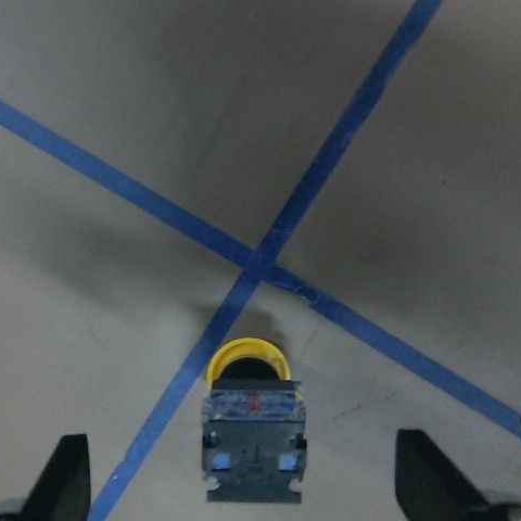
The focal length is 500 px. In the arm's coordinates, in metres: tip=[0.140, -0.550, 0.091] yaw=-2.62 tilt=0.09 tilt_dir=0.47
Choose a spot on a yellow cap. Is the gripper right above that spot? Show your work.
Yellow cap: pixel (243, 347)
Where the gripper would land: (239, 425)
Offset right in the picture ≈ 0.001 m
Offset up in the picture ≈ 0.009 m
Picture right, in the arm's axes = (cos(yaw), sin(yaw)) = (cos(-2.62), sin(-2.62)) = (-0.867, -0.498)
Picture up, in the arm's axes = (-sin(yaw), cos(yaw)) = (0.498, -0.867)
Move = offset right * picture right + offset up * picture up = 0.001 * (-0.867, -0.498) + 0.009 * (0.498, -0.867) = (0.004, -0.008) m
Goal = tip + move = (0.140, -0.550) + (0.004, -0.008) = (0.144, -0.558) m
Length of the move = sqrt(0.004^2 + (-0.008)^2) = 0.009 m
Lined up (within 0.02 m)? 0.009 < 0.02, so yes
